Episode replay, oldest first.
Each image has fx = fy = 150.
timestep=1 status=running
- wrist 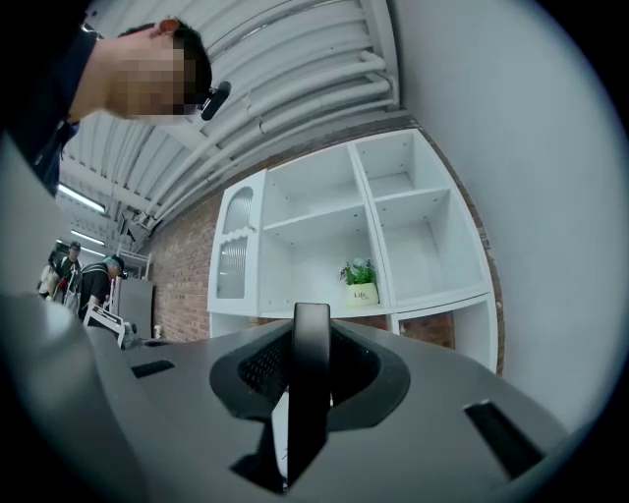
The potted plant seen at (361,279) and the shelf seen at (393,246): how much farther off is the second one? 3.2 inches
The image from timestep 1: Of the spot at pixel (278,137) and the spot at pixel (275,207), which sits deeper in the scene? the spot at pixel (278,137)
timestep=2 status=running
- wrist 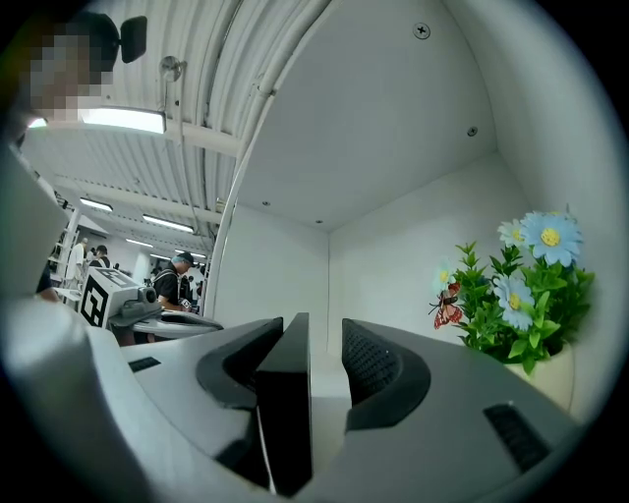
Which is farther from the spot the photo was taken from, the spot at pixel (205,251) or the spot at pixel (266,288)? the spot at pixel (205,251)
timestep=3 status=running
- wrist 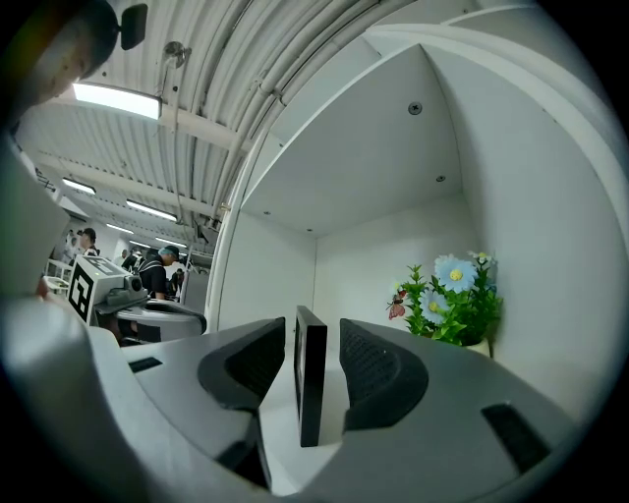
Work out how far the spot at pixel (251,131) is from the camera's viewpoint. 40.8 inches
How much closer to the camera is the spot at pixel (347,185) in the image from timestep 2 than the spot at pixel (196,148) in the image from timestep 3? 46.5 inches
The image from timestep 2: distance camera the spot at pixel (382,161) 6.7 inches
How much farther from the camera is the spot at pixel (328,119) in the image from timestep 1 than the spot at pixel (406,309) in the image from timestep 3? 29.5 inches
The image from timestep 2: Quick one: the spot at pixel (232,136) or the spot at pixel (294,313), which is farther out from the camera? the spot at pixel (232,136)
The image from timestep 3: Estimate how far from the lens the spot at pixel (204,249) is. 131.2 inches
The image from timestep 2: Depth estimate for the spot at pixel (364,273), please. 10.7 inches
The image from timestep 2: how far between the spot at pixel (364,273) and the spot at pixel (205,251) 161.5 inches
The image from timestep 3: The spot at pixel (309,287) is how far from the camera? 16.0 inches
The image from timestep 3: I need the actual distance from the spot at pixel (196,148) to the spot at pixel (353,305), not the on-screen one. 95.0 inches
